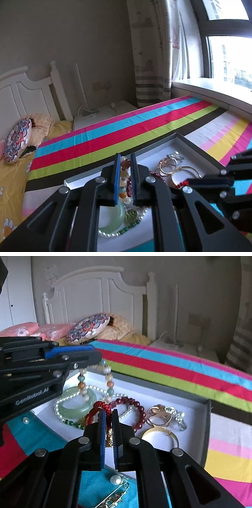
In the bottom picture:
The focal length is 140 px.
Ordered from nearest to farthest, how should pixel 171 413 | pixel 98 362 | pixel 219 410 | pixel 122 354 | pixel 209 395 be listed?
pixel 98 362 < pixel 171 413 < pixel 219 410 < pixel 209 395 < pixel 122 354

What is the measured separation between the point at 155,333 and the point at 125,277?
1.814 feet

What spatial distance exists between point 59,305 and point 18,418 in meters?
1.683

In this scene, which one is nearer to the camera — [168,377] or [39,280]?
[168,377]

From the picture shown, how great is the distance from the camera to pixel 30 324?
3.296ft

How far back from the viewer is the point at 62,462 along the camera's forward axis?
0.173ft

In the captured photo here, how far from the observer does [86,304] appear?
1.221m

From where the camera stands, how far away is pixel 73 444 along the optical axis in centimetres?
6.9

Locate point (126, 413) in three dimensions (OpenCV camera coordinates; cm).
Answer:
(0.1, 5.3, 22.8)

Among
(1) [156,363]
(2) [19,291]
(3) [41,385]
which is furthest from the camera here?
(2) [19,291]

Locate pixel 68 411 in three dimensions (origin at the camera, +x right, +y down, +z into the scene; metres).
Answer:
(-0.096, 0.050, 0.213)

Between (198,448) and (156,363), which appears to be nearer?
(198,448)

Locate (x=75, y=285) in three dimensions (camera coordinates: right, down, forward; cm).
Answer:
(-49.5, -104.0, 112.8)

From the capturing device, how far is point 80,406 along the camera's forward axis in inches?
8.80

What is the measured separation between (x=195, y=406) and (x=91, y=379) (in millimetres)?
232

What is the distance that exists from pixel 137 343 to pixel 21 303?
198.9cm

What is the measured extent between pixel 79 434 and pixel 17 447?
11.6 cm

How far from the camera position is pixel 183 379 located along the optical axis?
32.5 centimetres

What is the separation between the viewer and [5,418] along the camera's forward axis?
0.057 meters

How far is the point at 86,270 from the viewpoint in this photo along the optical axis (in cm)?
98.3

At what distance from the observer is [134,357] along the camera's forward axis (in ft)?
1.402

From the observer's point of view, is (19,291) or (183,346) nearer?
(183,346)

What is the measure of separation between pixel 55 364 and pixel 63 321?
1741 millimetres
